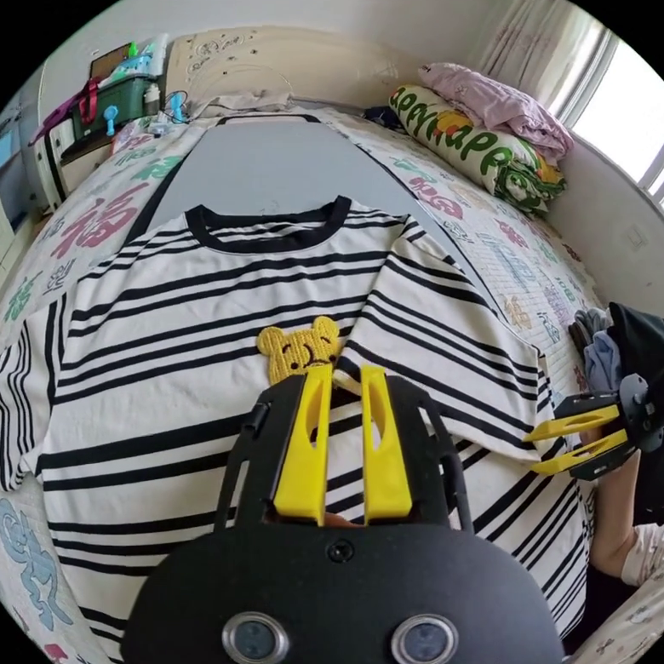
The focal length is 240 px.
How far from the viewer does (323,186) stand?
0.42m

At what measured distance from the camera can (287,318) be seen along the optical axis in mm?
227

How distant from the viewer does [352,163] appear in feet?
1.76

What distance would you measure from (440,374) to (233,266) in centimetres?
25.1

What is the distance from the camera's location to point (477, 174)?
84.1 centimetres

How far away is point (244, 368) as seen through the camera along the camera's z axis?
19.4 cm

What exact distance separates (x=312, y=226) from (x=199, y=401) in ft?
0.87

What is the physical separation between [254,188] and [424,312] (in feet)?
1.17

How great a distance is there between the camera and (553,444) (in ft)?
0.65

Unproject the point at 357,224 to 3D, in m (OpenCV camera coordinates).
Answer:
(0.035, -0.159, 0.335)

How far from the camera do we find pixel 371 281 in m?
0.28

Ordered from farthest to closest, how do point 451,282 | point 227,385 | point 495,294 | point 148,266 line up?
1. point 495,294
2. point 451,282
3. point 148,266
4. point 227,385

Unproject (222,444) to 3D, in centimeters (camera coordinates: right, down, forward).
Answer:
(-8.4, 8.3, 15.7)

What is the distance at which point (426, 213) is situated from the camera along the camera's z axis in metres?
0.45

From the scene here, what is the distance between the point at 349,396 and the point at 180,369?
0.15 meters

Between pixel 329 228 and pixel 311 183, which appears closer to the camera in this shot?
pixel 329 228

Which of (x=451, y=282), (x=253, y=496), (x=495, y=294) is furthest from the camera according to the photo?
(x=495, y=294)

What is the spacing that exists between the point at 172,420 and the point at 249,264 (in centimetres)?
18.0

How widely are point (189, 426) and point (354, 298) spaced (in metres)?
0.20

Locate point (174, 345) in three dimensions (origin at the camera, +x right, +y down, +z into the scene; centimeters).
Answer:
(-14.6, 0.8, 19.5)

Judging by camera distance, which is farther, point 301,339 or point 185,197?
point 185,197

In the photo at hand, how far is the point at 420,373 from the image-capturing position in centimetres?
21.8

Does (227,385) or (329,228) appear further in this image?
(329,228)
